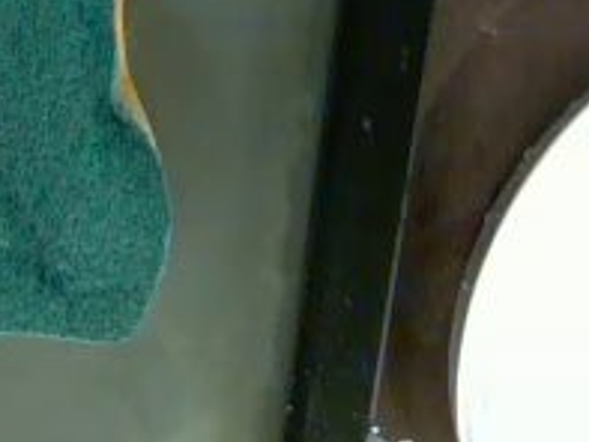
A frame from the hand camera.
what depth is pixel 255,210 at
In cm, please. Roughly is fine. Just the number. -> 26
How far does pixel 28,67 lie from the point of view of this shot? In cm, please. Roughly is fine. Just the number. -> 20
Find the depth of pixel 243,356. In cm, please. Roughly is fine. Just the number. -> 26
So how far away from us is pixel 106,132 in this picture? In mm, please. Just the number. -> 210
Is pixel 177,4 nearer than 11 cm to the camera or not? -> No.
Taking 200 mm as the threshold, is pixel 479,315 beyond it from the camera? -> Yes.
